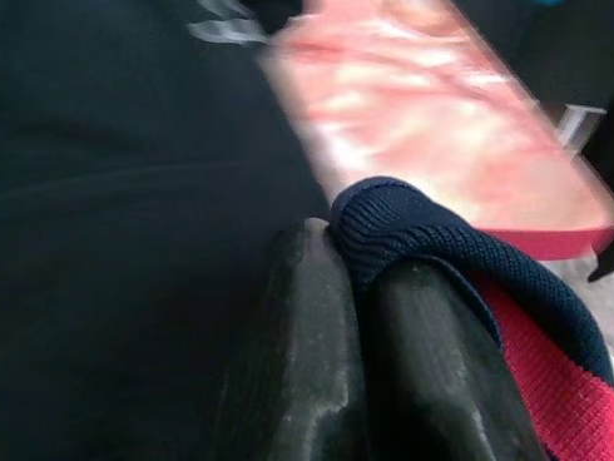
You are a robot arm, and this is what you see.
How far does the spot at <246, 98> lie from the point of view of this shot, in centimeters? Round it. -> The depth is 15cm.
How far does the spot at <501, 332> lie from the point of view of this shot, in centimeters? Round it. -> The depth is 7cm.
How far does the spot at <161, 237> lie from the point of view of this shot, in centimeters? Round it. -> The depth is 11cm.
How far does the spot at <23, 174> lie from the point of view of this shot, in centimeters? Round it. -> The depth is 11cm.
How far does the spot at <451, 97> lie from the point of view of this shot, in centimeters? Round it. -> The depth is 24cm.
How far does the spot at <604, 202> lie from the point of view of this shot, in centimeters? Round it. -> The depth is 20cm.
